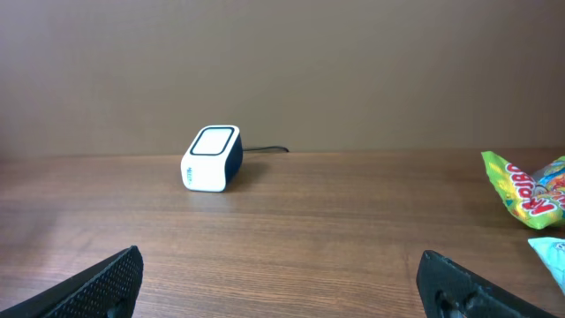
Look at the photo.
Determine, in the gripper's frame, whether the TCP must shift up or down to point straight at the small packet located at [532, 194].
down
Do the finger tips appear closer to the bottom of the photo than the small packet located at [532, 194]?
yes
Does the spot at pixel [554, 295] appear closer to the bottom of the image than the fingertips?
yes
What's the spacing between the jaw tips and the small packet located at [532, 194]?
roughly 41.3 cm
